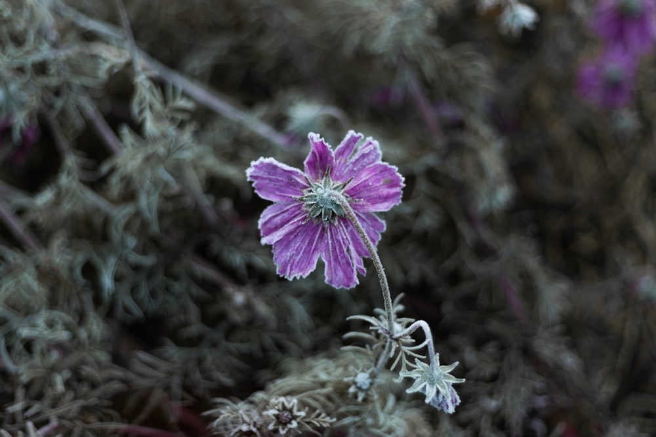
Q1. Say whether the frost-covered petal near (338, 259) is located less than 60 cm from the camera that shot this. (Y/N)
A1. Y

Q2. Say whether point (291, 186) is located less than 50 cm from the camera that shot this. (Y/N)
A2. Y

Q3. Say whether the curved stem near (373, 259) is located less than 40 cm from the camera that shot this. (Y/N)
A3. Y

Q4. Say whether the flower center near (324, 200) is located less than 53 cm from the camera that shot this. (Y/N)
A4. Y

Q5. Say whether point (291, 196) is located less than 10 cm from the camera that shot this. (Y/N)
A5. N

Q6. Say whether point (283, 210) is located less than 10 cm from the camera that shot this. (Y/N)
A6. N

